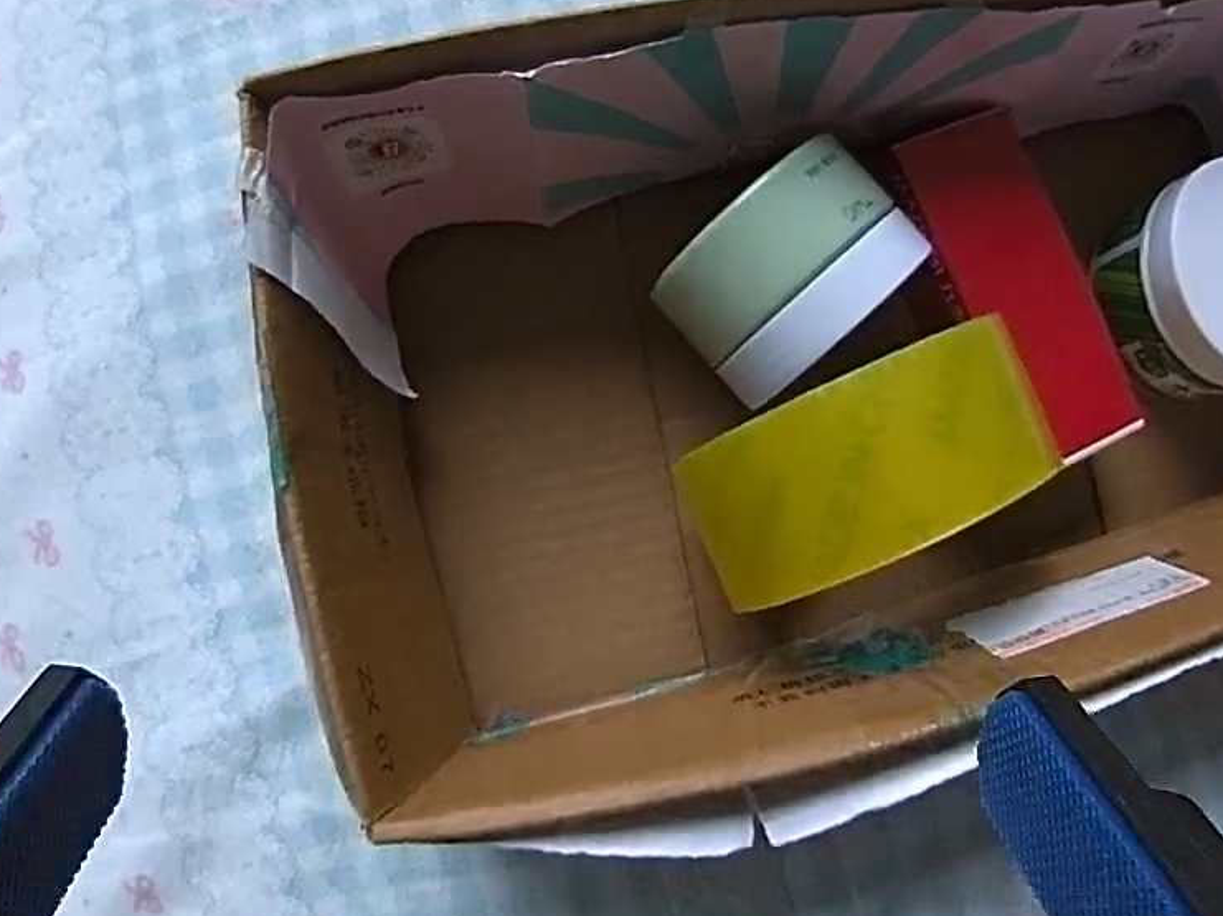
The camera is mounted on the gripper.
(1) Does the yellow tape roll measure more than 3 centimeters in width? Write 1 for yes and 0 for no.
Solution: 1
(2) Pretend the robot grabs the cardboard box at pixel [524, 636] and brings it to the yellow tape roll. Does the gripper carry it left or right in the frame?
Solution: right
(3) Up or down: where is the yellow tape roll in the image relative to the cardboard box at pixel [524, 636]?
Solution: up
